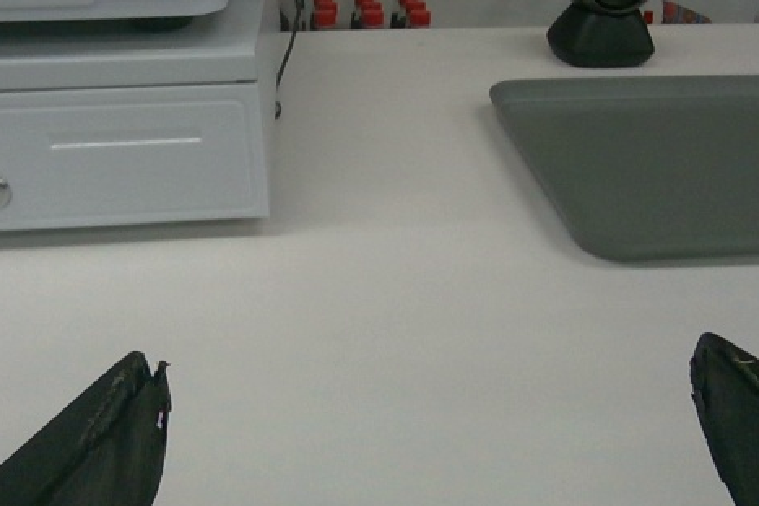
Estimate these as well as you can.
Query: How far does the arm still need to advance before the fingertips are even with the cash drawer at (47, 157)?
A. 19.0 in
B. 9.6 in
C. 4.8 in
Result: B
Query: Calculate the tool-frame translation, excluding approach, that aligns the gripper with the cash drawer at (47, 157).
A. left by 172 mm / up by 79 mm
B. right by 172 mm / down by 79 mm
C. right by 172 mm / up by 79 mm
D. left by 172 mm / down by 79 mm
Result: D
